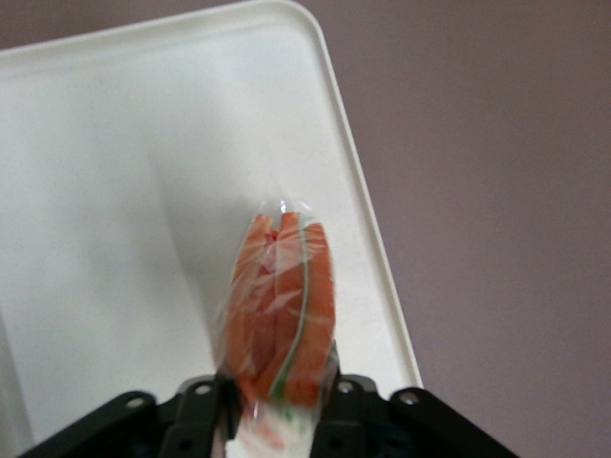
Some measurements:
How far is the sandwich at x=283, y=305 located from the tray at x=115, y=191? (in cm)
Approximately 16.9 centimetres
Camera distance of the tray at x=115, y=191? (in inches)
Approximately 9.6 inches
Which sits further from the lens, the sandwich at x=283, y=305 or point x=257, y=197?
Point x=257, y=197
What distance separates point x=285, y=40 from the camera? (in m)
Approximately 0.262 metres
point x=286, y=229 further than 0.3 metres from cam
No
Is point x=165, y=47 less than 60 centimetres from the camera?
Yes
